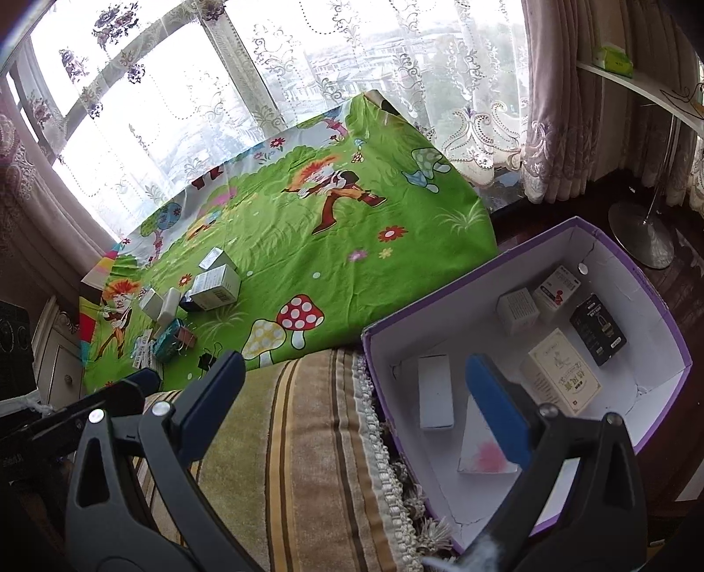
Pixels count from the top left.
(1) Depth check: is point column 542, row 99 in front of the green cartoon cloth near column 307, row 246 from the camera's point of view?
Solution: Nope.
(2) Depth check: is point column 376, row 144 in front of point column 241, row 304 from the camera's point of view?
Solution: Nope.
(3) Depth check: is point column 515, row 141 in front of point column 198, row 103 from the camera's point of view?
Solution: Nope.
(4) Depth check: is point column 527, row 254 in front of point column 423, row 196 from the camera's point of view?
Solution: Yep.
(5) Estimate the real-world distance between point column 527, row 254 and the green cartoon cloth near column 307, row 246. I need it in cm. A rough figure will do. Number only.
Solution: 29
